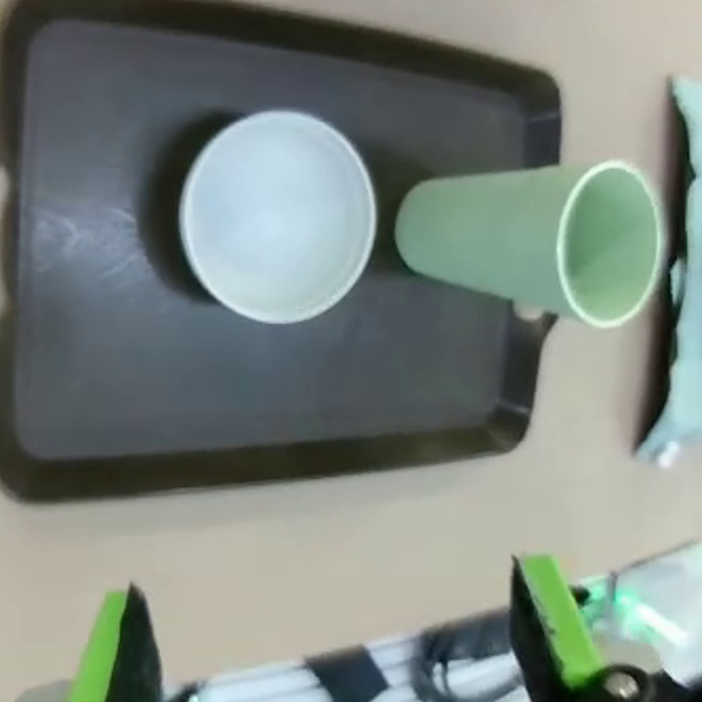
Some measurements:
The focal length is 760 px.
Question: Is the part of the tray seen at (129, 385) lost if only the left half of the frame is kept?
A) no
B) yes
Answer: A)

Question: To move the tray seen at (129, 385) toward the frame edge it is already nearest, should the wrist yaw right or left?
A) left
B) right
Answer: B)

